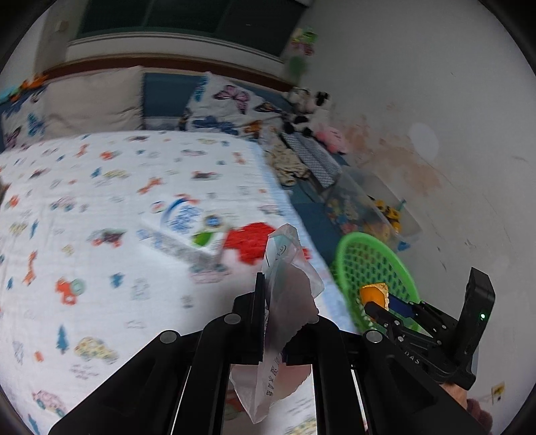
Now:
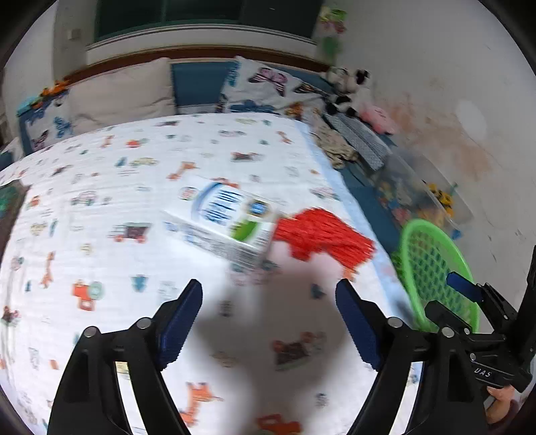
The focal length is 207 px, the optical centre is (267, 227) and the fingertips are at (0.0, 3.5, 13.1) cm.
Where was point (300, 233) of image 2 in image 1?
[246, 242]
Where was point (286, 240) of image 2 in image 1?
[235, 247]
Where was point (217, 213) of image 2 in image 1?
[181, 224]
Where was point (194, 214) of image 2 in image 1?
[163, 225]
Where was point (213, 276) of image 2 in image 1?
[177, 275]
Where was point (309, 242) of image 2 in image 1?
[253, 249]
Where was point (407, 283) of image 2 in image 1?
[342, 285]
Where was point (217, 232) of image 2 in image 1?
[180, 240]
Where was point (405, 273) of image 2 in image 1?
[340, 277]
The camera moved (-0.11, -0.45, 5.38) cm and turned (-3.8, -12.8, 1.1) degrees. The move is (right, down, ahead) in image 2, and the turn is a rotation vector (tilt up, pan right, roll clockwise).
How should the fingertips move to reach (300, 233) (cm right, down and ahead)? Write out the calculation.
Same point in image 1: (246, 242)
Lens distortion: small
Corrected for the turn = (246, 242) rotated by (3.8, 12.8, -1.1) degrees = (293, 228)
Disparity in x = 293 - 300 = -7 px, too small to triangulate
Estimated depth ≈ 19.7 cm
Right of the camera = (x - centre x) · depth / focal length = (300 - 267) · 19.7 / 207 = 3.1 cm
Down from the camera = (y - centre y) · depth / focal length = (233 - 227) · 19.7 / 207 = 0.6 cm
Offset = (right, down, depth) - fingertips = (3.1, 0.6, 19.7) - (0.0, 3.5, 13.1) = (3.1, -2.9, 6.6) cm
Between the fingers? no
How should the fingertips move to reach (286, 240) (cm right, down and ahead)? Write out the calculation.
Same point in image 1: (235, 247)
Lens distortion: small
Corrected for the turn = (235, 247) rotated by (3.8, 12.8, -1.1) degrees = (282, 233)
Disparity in y = 233 - 240 = -7 px, too small to triangulate
Estimated depth ≈ 21.4 cm
Right of the camera = (x - centre x) · depth / focal length = (286 - 267) · 21.4 / 207 = 2.0 cm
Down from the camera = (y - centre y) · depth / focal length = (240 - 227) · 21.4 / 207 = 1.3 cm
Offset = (right, down, depth) - fingertips = (2.0, 1.3, 21.4) - (0.0, 3.5, 13.1) = (2.0, -2.2, 8.3) cm
Between the fingers? no
